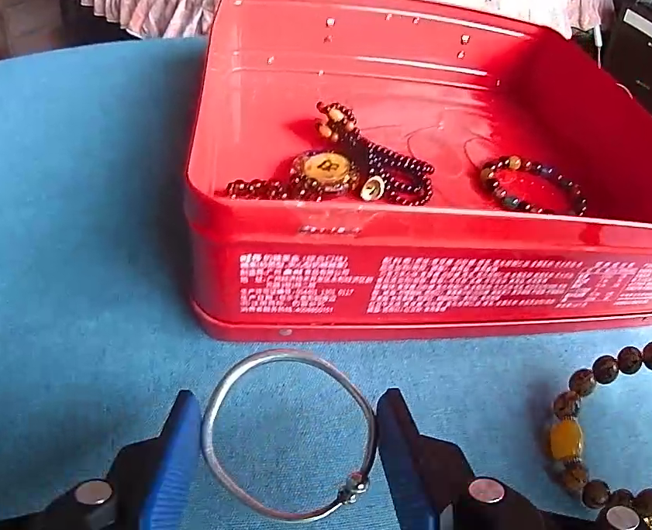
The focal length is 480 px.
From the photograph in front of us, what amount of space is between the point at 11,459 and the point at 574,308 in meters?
0.221

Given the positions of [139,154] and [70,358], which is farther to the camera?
[139,154]

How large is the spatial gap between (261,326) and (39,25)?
2.469m

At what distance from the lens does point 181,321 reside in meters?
0.173

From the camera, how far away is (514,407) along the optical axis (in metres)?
0.166

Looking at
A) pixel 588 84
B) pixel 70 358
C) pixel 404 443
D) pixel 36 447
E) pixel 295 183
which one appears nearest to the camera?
pixel 404 443

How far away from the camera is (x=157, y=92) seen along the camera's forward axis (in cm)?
28.2

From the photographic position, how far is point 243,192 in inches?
8.31

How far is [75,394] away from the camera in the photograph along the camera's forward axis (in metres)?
0.146

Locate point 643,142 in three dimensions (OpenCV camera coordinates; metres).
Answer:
(0.188, -0.072, 0.228)

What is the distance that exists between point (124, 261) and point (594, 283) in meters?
0.192

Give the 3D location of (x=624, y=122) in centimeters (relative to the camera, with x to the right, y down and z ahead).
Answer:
(18.5, -8.8, 24.2)

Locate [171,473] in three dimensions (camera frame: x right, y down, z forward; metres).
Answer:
(-0.031, 0.042, 0.086)

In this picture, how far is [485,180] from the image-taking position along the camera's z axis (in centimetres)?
25.4

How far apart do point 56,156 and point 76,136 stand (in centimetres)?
2.0

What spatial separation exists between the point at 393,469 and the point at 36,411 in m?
0.123

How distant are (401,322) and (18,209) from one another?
0.188m

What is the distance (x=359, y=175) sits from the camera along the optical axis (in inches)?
9.28

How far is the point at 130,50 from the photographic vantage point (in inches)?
12.72

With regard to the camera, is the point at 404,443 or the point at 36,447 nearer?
the point at 404,443

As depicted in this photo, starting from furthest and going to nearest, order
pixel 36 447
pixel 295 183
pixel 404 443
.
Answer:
1. pixel 295 183
2. pixel 36 447
3. pixel 404 443

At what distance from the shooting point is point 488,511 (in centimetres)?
7.0

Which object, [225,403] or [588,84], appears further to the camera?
[588,84]
